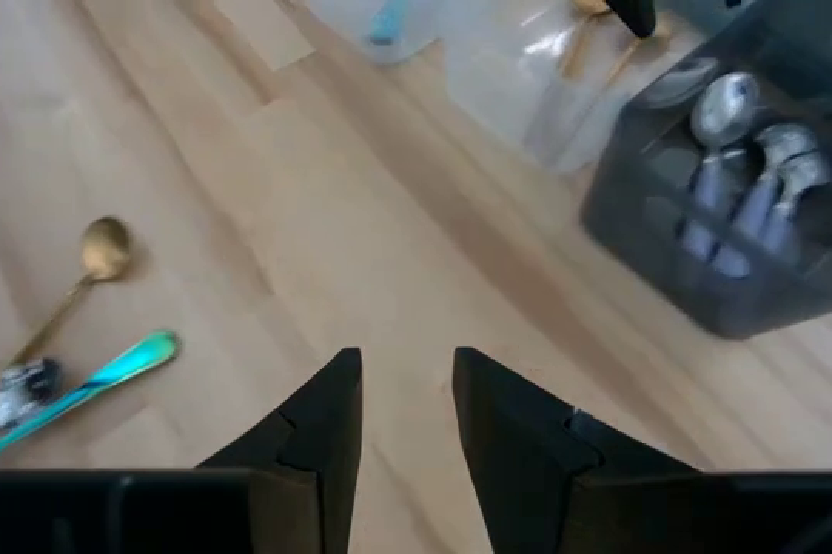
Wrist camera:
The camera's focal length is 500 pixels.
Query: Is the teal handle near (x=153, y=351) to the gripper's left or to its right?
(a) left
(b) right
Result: a
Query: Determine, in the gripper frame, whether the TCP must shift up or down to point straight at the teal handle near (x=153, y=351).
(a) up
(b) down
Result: b
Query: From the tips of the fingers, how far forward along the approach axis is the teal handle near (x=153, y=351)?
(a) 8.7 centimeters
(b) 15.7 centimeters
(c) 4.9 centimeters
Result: b
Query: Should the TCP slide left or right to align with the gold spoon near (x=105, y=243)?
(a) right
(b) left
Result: b
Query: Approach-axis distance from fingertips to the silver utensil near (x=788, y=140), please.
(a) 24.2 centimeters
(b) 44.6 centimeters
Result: a
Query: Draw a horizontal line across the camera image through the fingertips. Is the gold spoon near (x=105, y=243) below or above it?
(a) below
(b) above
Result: b
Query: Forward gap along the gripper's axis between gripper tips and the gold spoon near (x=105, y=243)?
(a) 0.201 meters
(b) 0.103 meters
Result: a
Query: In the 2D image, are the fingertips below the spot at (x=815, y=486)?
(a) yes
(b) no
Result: b
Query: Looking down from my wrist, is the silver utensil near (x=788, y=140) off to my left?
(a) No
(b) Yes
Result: a
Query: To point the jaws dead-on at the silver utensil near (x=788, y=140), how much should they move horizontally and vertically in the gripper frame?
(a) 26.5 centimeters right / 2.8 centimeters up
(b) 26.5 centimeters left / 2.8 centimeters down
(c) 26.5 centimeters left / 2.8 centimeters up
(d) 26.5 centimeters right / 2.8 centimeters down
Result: a
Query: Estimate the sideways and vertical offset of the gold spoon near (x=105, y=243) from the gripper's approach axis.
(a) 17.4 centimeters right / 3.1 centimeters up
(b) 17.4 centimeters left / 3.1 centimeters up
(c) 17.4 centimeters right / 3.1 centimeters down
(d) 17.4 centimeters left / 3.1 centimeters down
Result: d
